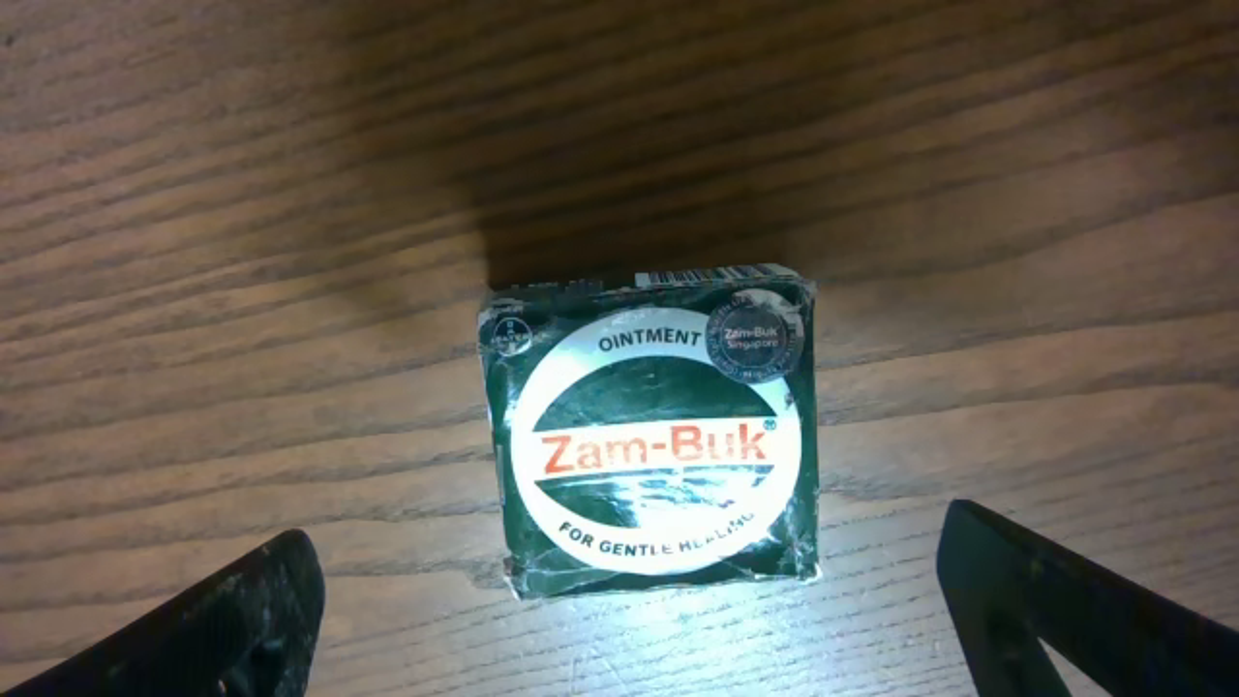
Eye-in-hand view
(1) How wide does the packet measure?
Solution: about 2.4 in
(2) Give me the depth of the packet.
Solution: about 4.6 in
